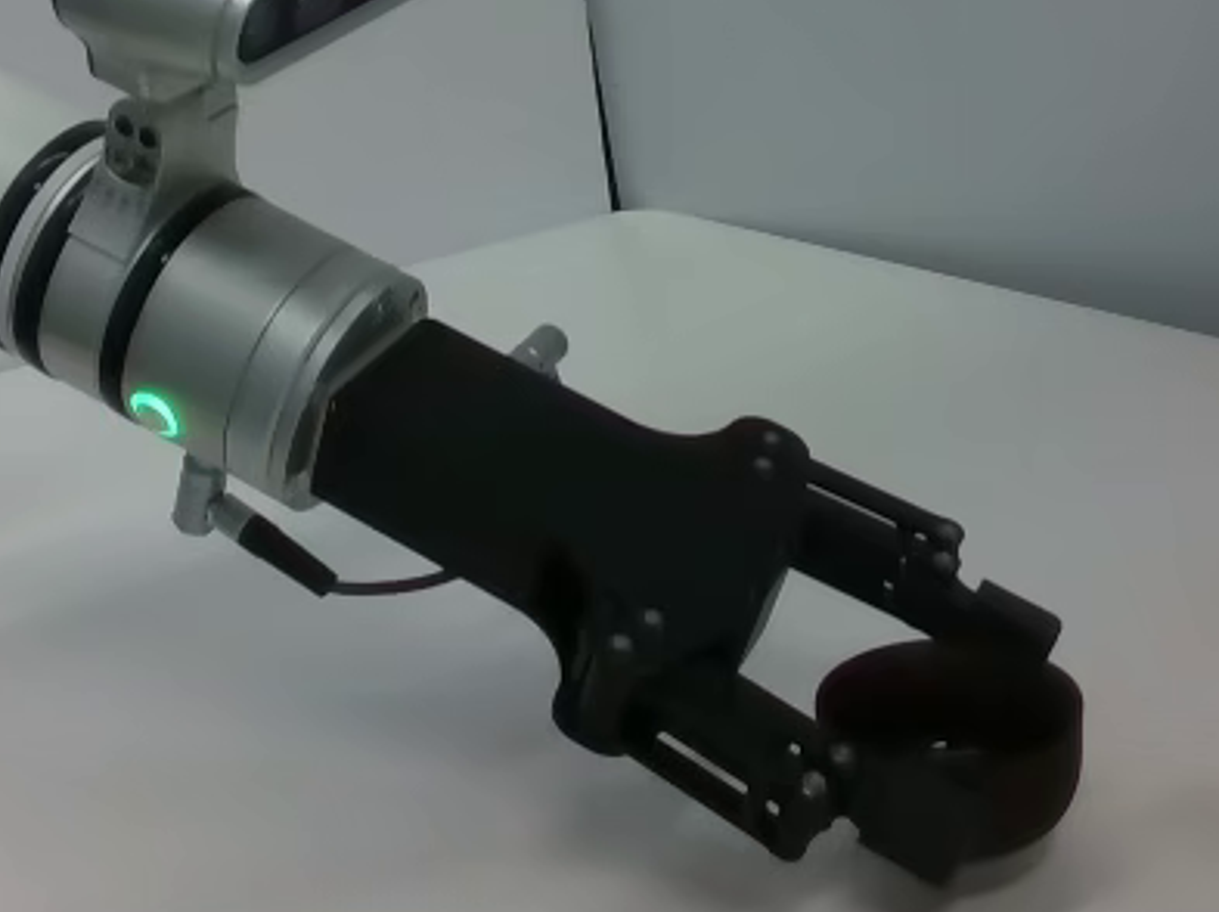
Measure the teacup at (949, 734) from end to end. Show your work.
Actual size ≈ 4.9 cm
Edge pixels: (949, 646), (949, 879)
Size in pixels = 879 − 646 = 233 px
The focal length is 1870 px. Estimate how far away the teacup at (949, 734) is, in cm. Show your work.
Depth = focal length × actual size / size in pixels = 1870 × 4.9 / 233 = 39.3 cm
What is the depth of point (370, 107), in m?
0.923
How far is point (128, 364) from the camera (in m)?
0.397
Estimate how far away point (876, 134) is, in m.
0.823
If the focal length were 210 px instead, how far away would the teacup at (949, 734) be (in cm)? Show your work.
Depth = focal length × actual size / size in pixels = 210 × 4.9 / 233 = 4.4 cm
